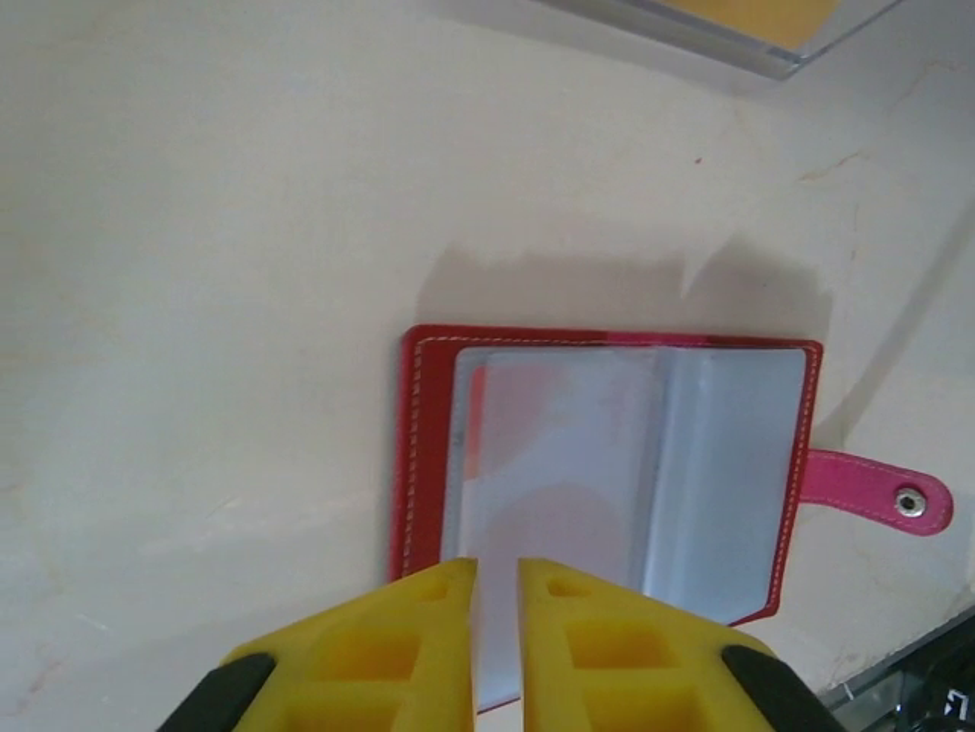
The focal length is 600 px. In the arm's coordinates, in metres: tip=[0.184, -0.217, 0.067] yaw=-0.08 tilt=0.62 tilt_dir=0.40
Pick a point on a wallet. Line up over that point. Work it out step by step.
Wallet: pixel (645, 461)
Where the gripper would land: (375, 484)
Offset right in the picture ≈ 0.076 m
Offset up in the picture ≈ -0.006 m (measured in the arm's xy plane; from this camera angle, the point appears above the landing spot)
Picture right, in the arm's axes = (cos(yaw), sin(yaw)) = (cos(-0.08), sin(-0.08)) = (0.997, -0.080)
Picture up, in the arm's axes = (-sin(yaw), cos(yaw)) = (0.080, 0.997)
Move = offset right × picture right + offset up × picture up = 0.076 × (0.997, -0.080) + (-0.006) × (0.080, 0.997) = (0.075, -0.012) m
New position = tip + move = (0.184, -0.217) + (0.075, -0.012) = (0.259, -0.229) m
Length of the move = √(0.075² + (-0.012)²) = 0.076 m
Already lined up (within 0.02 m)? 0.076 ≥ 0.02, so no
